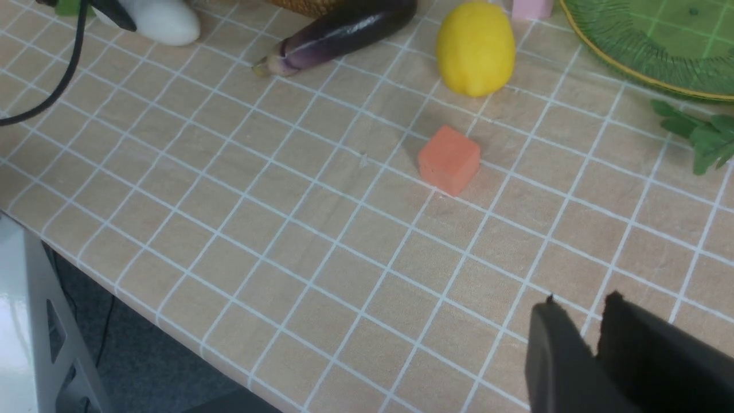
<question>For this image, is the camera closer to pixel (472, 219) or not, when compared with pixel (193, 387)?</question>
<answer>Yep</answer>
<question>For this image, is the camera closer to pixel (426, 289) or not, when compared with pixel (174, 101)?</question>
<answer>Yep</answer>
<question>I want to know how far pixel (230, 113) is from the camera. In centimeters, please.</question>
<answer>49.9</answer>
<question>How far away from the viewer does pixel (332, 99) sit in centimeters?</question>
<answer>48.8</answer>
<question>Give me the range from the camera to pixel (205, 116). In centimeters, please.</question>
<answer>50.1</answer>
<question>Please compute the straight-line distance between pixel (332, 99) and pixel (426, 289). In centimeters, please.</question>
<answer>20.5</answer>
